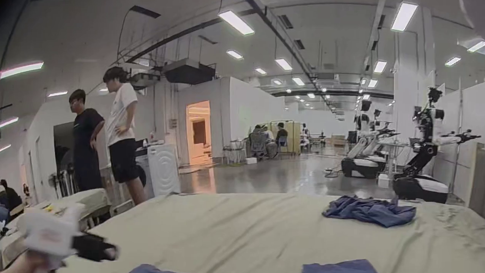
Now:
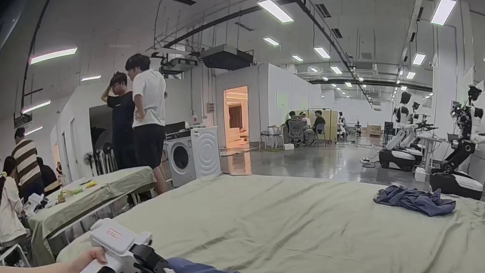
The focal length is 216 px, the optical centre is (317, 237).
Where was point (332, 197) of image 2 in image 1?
[276, 214]
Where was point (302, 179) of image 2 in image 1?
[250, 196]
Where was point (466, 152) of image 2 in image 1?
[428, 154]
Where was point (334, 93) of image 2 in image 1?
[298, 105]
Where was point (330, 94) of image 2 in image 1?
[294, 106]
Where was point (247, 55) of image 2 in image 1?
[209, 68]
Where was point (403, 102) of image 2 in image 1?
[364, 109]
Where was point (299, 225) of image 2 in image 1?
[231, 250]
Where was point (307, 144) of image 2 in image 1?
[270, 157]
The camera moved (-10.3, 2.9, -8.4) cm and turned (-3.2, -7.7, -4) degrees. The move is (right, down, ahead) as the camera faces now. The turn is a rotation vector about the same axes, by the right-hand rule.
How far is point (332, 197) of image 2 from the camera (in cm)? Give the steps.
In image 1: (276, 214)
Lens distortion: small
Corrected for the turn = (276, 214) rotated by (3.2, 7.7, 4) degrees = (307, 200)
Parallax in x = 307 - 332 = -25 px
Pixels from centre = 307 - 317 = -10 px
Depth = (focal length × move right - pixels from centre × move ahead) / parallax = (216 × (-10.3) - (-10) × (-8.4)) / (-25) = (-2224.8 - 84) / (-25) = -2308.8 / (-25) = 92.4 cm
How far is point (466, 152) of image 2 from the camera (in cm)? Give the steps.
In image 1: (428, 154)
Lens distortion: too large to triangulate
Depth by eye ≈ 212.5 cm
